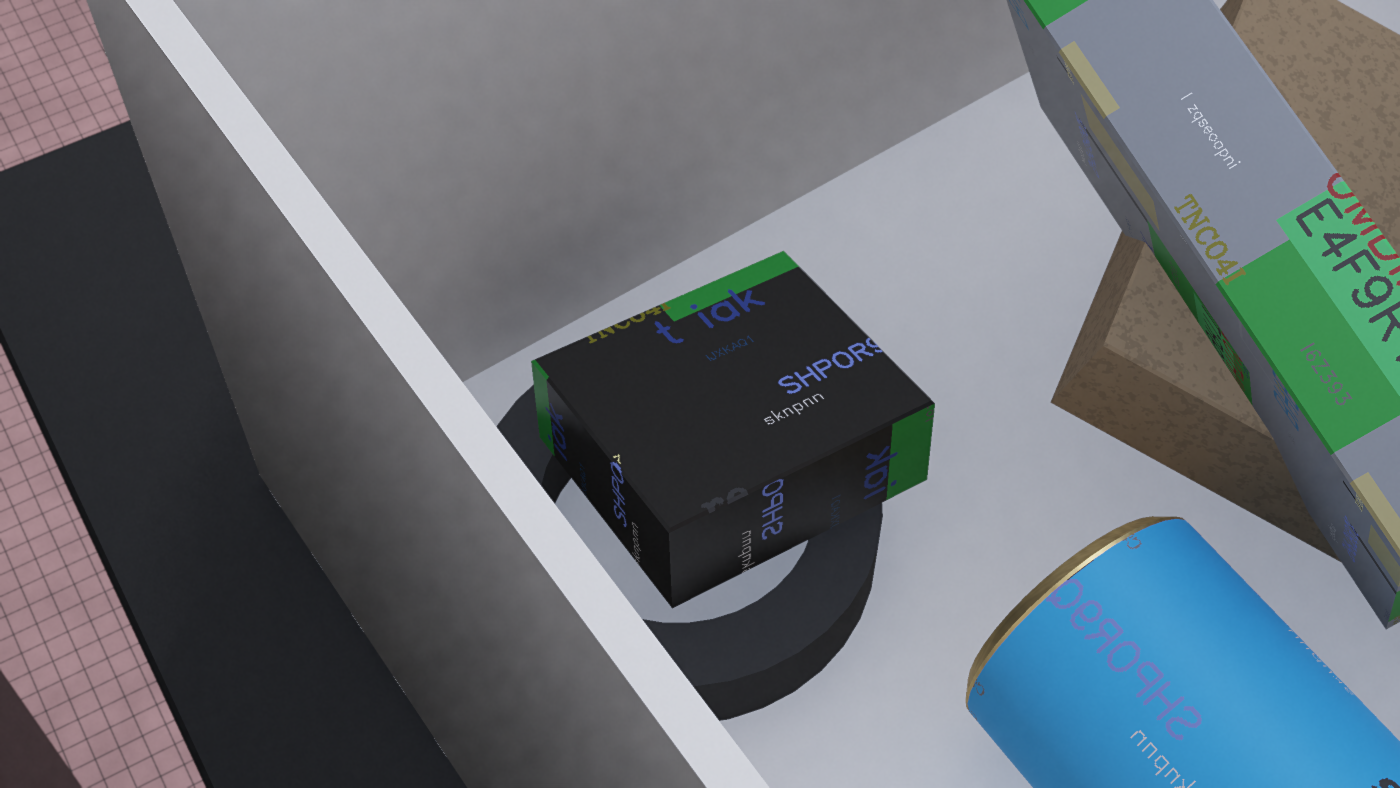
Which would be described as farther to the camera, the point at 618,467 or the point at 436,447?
the point at 618,467

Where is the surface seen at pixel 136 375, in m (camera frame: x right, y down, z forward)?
(-0.173, -0.006, 0.582)

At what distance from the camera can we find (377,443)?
0.364 meters

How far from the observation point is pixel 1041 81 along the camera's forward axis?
0.508 m

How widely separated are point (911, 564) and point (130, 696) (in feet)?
3.792

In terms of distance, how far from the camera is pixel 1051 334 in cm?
58.4

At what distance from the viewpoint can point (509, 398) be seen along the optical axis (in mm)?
571

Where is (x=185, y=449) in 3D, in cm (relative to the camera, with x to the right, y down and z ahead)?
(-15.4, 1.7, 56.7)

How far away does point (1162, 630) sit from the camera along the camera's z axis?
44.5 cm

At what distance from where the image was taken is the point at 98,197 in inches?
24.48

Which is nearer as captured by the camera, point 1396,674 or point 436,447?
point 436,447

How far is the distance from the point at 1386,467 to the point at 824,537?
0.534ft

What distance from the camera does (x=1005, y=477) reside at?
0.555 metres

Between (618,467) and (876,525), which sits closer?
(618,467)

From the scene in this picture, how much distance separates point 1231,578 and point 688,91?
20.0 cm

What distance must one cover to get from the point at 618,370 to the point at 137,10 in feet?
0.587

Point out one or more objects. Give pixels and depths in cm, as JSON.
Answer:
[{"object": "box", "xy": [731, 424], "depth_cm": 48.8}]

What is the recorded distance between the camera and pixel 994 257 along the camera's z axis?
0.601 m
